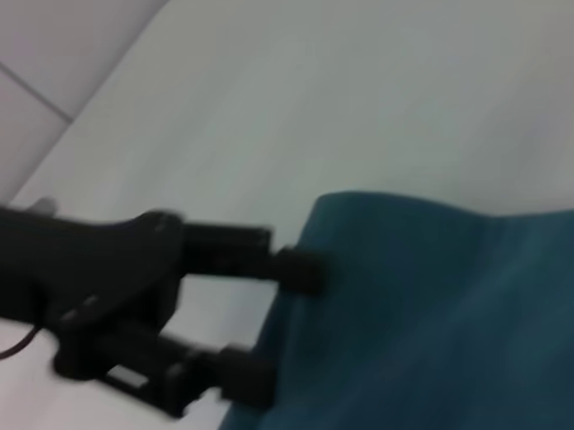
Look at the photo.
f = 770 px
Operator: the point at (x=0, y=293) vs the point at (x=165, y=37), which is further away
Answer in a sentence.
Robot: Of the point at (x=0, y=293) and the point at (x=165, y=37), the more distant from the viewpoint is the point at (x=165, y=37).
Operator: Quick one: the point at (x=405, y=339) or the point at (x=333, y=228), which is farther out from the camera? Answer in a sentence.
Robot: Between the point at (x=333, y=228) and the point at (x=405, y=339), the more distant from the lens is the point at (x=333, y=228).
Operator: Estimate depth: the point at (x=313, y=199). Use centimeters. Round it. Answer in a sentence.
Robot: The point at (x=313, y=199) lies at roughly 43cm from the camera.
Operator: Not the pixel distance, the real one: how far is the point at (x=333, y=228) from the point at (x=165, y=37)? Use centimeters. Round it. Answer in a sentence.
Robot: Measured point to point, the point at (x=333, y=228) and the point at (x=165, y=37) are 45cm apart.
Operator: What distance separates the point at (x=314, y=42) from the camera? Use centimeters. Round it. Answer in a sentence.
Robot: From the lens, the point at (x=314, y=42) is about 54cm away.
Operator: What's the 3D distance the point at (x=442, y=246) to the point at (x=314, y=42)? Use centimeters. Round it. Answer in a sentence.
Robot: From the point at (x=442, y=246) to the point at (x=314, y=42) it is 26cm.
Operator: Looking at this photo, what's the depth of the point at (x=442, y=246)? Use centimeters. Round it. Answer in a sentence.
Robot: In camera coordinates, the point at (x=442, y=246) has a depth of 32cm.
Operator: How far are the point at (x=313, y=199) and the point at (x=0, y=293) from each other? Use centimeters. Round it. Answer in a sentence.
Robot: The Euclidean distance from the point at (x=313, y=199) to the point at (x=0, y=293) measures 19cm.
